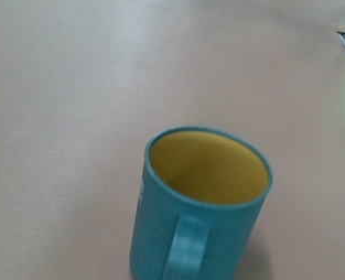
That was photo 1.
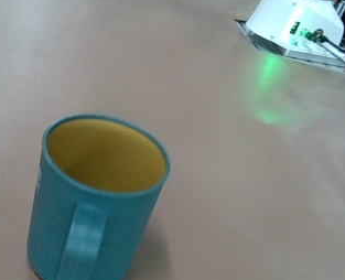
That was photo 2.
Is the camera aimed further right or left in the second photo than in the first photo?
Right
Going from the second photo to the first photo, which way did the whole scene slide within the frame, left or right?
Right
